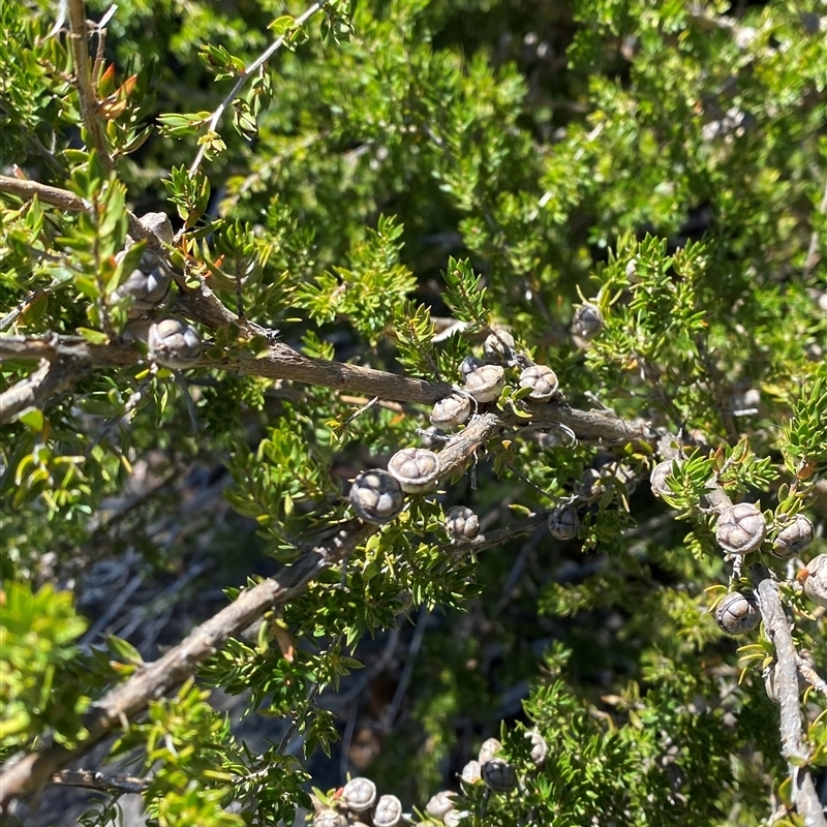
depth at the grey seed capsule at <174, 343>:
151 millimetres.
